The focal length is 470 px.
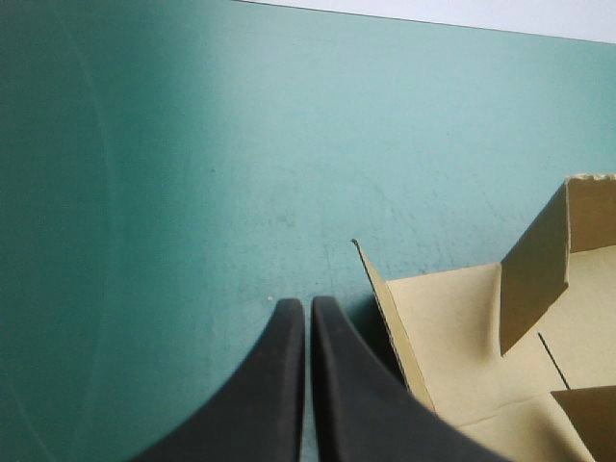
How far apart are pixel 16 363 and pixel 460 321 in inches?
11.56

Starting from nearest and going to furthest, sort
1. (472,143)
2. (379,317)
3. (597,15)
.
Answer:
(379,317), (472,143), (597,15)

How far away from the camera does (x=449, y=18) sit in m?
0.581

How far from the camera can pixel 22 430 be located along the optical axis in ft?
0.893

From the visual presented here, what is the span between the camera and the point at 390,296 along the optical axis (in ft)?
1.146

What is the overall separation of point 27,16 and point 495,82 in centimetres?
48.9

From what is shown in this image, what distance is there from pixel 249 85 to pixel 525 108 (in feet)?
0.951

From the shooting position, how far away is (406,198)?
0.414 metres

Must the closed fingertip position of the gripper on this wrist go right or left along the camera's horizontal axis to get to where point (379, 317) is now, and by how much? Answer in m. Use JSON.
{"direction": "right", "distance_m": 0.053}

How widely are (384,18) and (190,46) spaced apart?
23.0cm

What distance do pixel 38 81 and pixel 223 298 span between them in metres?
0.268

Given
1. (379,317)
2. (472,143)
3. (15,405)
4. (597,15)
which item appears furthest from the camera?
(597,15)

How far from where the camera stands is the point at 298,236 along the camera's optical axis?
0.376m

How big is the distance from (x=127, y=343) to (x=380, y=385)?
27.0cm

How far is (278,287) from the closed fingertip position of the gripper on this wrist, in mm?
231

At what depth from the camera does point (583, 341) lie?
352 mm

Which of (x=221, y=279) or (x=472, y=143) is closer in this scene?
(x=221, y=279)

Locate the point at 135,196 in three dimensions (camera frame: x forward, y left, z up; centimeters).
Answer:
(37.3, 13.2, 0.8)

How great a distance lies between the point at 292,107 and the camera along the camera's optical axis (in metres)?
0.457

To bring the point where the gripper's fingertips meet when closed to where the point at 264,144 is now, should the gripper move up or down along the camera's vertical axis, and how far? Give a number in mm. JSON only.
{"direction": "up", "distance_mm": 87}

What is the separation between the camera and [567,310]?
367 millimetres

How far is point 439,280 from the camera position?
366 mm

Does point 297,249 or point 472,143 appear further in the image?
point 472,143

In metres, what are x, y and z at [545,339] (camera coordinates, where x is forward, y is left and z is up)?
(0.349, -0.175, -0.096)

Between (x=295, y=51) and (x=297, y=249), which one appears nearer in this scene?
(x=297, y=249)

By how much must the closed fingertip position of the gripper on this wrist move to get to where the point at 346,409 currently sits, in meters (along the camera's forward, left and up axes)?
(-0.049, -0.005, 0.002)

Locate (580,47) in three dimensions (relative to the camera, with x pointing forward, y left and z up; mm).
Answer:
(589, -339, 196)
